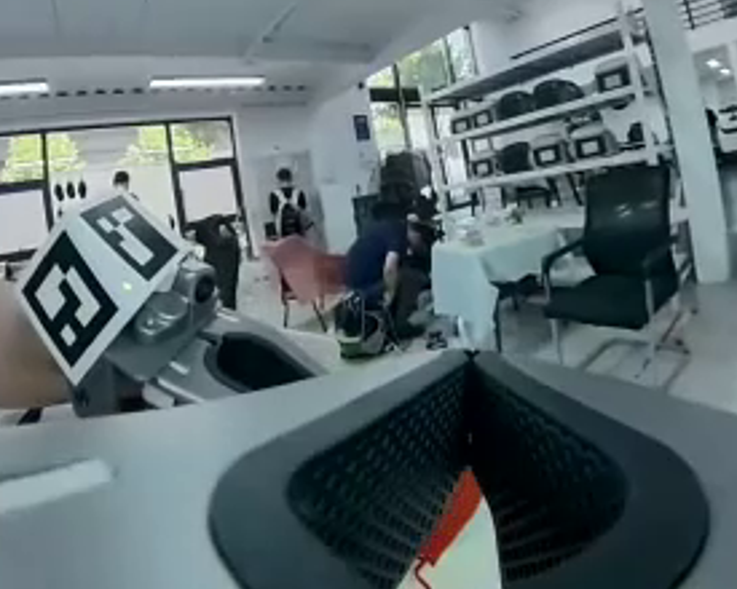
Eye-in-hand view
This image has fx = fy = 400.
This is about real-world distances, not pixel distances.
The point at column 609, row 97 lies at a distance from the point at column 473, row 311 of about 5.4 ft.
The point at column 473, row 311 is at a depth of 7.9 ft.
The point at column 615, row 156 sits 7.1 ft from the camera.
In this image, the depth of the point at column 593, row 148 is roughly 7.8 ft.
